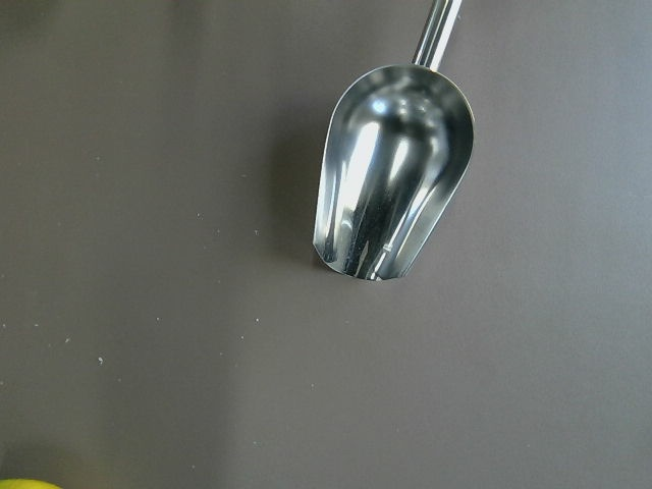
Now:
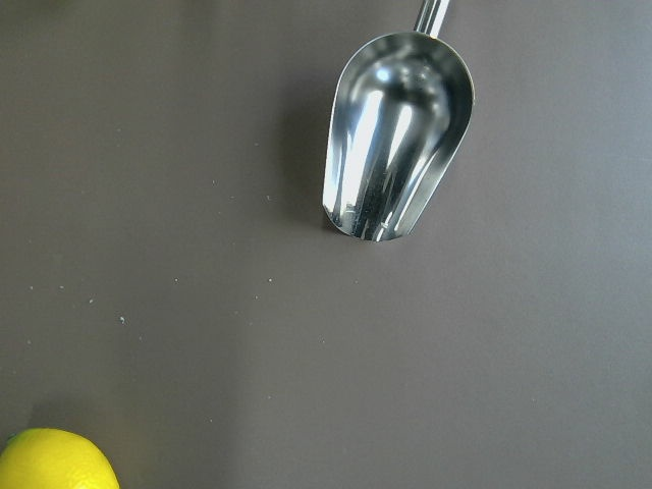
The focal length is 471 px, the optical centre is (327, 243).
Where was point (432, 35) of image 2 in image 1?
[432, 68]
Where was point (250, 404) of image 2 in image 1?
[234, 450]
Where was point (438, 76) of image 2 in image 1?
[437, 110]
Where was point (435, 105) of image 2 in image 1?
[434, 139]
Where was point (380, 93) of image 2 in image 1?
[376, 124]
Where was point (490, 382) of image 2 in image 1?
[485, 428]
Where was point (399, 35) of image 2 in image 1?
[398, 67]
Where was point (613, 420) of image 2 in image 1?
[611, 467]
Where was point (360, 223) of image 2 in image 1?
[352, 261]
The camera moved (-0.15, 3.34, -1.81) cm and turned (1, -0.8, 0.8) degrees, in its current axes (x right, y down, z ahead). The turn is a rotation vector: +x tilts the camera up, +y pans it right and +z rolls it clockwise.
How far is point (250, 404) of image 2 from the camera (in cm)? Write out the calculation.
In image 1: (234, 450)
Lens distortion: small
Corrected for the turn = (234, 450) rotated by (-1, 0.8, -0.8) degrees = (243, 461)
Parallax in y = 461 - 404 = 57 px
Pixels from centre = 461 - 243 = 218 px
Depth = (focal length * move down - pixels from centre * move ahead) / parallax = (471 * 3.34 - 218 * (-1.81)) / 57 = (1573.14 - (-394.58)) / 57 = 1967.72 / 57 = 34.5 cm
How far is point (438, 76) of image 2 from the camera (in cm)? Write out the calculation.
In image 1: (437, 110)
Lens distortion: small
Corrected for the turn = (437, 110) rotated by (-1, 0.8, -0.8) degrees = (442, 117)
Parallax in y = 117 - 76 = 41 px
Pixels from centre = 117 - 243 = -126 px
Depth = (focal length * move down - pixels from centre * move ahead) / parallax = (471 * 3.34 - (-126) * (-1.81)) / 41 = (1573.14 - 228.06) / 41 = 1345.08 / 41 = 32.8 cm
